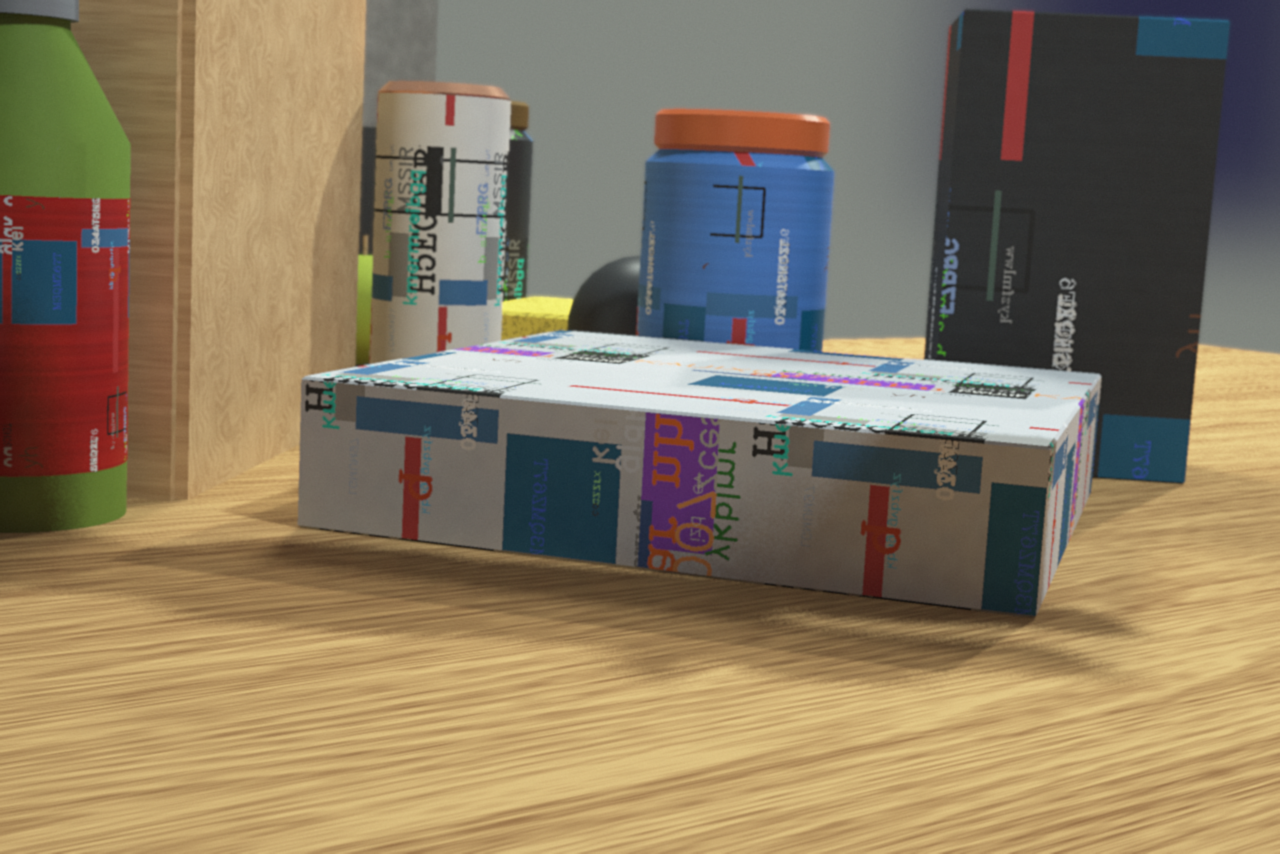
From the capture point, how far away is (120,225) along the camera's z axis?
1.535 ft

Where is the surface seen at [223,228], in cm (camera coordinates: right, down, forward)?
(-12.7, -6.0, 52.8)

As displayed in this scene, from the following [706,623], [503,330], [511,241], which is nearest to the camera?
[706,623]

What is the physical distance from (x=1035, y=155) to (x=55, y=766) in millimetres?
446

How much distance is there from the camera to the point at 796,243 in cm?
64.8

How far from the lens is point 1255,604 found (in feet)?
1.473

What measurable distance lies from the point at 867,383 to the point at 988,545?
11.9 centimetres

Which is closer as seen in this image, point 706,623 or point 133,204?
point 706,623

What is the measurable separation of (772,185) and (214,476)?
0.763 ft

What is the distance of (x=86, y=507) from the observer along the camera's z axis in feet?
1.529

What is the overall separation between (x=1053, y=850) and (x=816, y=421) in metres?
0.181

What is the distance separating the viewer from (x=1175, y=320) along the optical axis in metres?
0.632

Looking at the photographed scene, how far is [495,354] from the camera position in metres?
0.560

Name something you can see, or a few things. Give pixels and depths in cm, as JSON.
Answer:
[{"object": "box", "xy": [1081, 213], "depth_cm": 63.0}]

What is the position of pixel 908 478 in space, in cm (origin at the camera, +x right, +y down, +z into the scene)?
(6.6, 1.3, 42.6)

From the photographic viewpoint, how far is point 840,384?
20.69 inches

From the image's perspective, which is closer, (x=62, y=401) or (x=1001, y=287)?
(x=62, y=401)

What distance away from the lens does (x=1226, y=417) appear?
0.857 m
